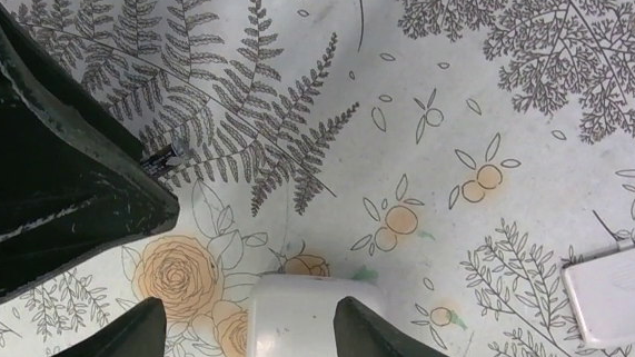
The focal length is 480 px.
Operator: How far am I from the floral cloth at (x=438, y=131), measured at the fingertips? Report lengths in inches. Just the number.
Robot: 4.1
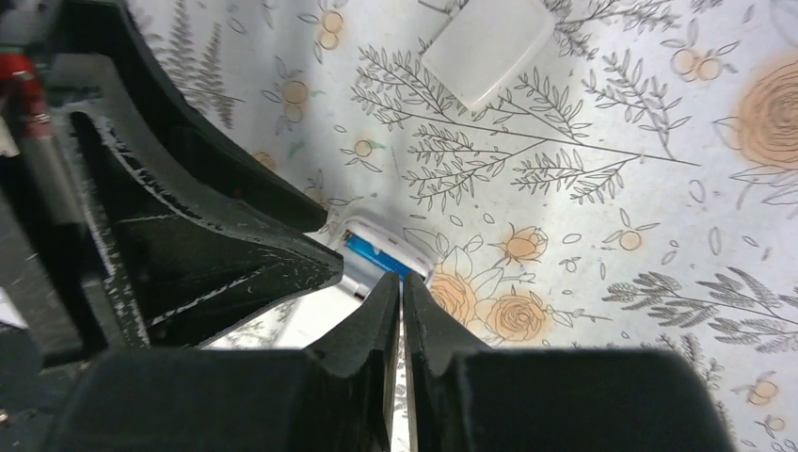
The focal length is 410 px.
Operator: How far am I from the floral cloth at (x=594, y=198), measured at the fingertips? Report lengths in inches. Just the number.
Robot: 3.9
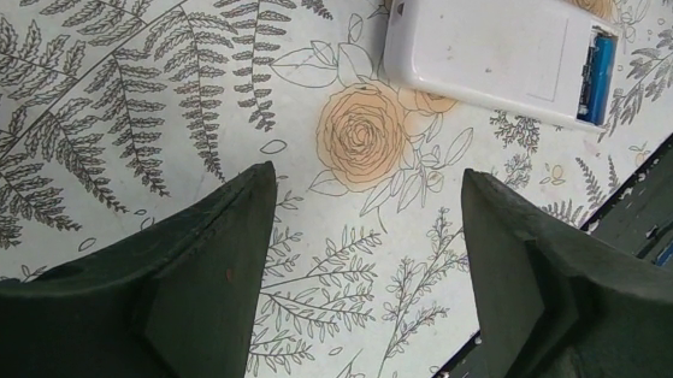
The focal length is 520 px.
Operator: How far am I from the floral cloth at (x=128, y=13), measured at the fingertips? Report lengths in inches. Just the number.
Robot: 3.4
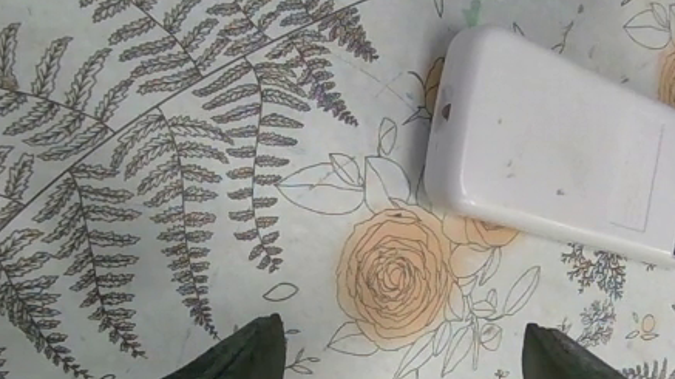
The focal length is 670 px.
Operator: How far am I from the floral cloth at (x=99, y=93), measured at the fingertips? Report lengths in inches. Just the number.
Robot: 3.5
